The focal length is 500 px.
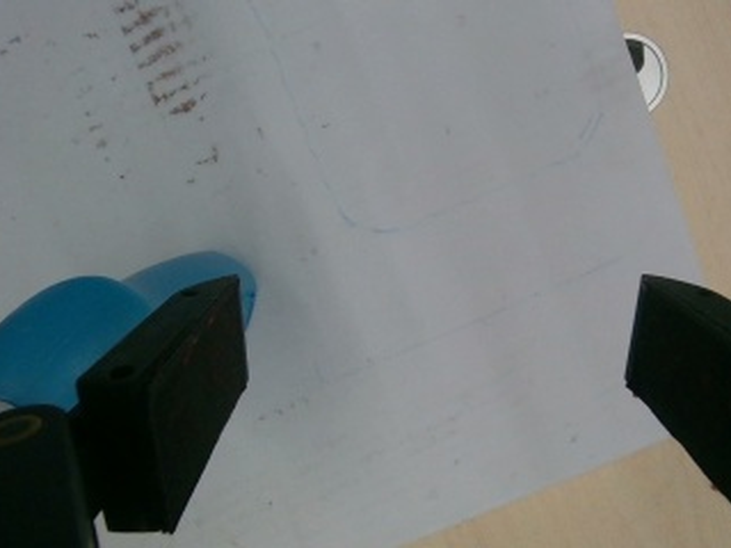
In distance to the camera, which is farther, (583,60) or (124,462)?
(583,60)

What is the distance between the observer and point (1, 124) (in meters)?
0.307

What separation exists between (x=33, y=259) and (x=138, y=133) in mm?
102

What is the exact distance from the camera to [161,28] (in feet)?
0.985

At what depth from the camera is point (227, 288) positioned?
0.306ft

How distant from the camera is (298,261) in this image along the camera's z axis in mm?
312

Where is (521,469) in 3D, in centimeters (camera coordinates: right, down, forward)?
(10.4, 12.9, 32.4)

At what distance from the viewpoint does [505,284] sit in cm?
31.2

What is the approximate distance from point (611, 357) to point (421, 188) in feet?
0.544

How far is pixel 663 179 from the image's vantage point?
306mm

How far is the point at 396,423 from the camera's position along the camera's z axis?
12.65 inches

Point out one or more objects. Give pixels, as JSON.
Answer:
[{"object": "bottle", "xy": [65, 336]}]

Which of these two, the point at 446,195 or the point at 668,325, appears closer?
the point at 668,325

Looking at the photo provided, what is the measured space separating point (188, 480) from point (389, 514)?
0.285 m

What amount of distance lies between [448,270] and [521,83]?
0.407ft

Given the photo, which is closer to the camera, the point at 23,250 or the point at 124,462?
the point at 124,462

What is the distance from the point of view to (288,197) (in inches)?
12.16

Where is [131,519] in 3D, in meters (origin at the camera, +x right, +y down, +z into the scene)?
(-0.032, 0.034, 0.070)
